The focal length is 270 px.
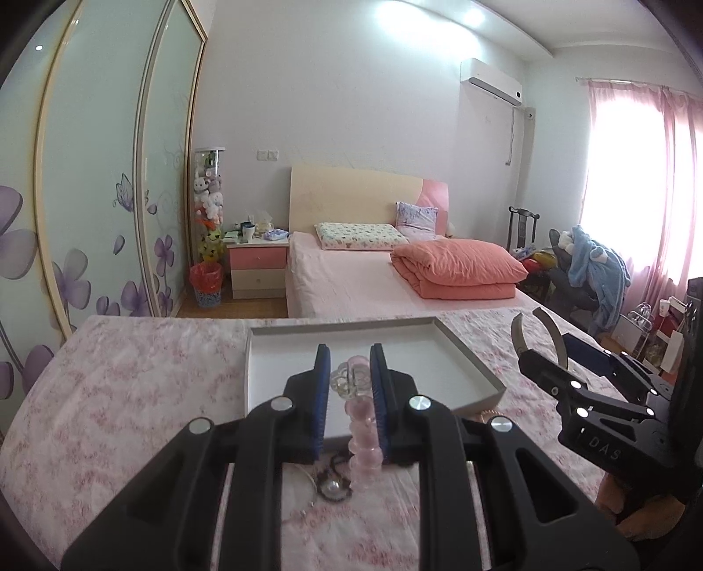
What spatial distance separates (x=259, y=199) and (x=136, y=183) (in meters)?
1.141

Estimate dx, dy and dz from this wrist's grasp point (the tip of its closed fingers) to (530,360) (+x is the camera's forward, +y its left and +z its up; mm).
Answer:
(10, -116, -13)

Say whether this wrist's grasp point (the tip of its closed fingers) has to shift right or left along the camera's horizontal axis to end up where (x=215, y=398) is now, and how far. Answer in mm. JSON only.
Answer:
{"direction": "left", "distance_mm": 173}

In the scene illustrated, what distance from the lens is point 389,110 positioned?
2028mm

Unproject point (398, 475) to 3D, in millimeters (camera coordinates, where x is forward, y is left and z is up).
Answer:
(227, -50, -196)

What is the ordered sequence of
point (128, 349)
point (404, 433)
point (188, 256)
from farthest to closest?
point (188, 256) > point (128, 349) > point (404, 433)

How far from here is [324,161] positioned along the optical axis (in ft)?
6.880

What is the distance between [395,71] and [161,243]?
239.0 centimetres

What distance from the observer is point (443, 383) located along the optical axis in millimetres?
363

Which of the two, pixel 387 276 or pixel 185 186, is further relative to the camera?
pixel 185 186

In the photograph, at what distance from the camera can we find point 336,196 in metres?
2.176

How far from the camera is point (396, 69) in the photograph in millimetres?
1860

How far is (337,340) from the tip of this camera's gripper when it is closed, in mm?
306

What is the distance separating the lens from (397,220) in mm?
2306

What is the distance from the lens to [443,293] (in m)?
1.329

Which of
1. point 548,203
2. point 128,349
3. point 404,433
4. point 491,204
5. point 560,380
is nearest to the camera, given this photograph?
point 404,433

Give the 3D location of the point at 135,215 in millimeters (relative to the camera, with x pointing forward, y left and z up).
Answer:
(1078, 1164, 383)

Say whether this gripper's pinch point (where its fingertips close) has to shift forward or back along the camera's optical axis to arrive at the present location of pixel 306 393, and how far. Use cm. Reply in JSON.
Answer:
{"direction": "back", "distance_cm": 4.8}

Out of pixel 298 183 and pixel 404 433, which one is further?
pixel 298 183

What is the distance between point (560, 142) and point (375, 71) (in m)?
2.080

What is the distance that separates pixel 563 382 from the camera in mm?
114

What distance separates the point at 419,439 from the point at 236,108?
2416 mm

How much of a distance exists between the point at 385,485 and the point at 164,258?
1864mm

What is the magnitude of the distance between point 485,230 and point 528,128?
1466 millimetres

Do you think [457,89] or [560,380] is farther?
[457,89]

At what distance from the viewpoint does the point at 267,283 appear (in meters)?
2.015

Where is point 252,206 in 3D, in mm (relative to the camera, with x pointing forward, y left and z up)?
(2092, 821, 670)
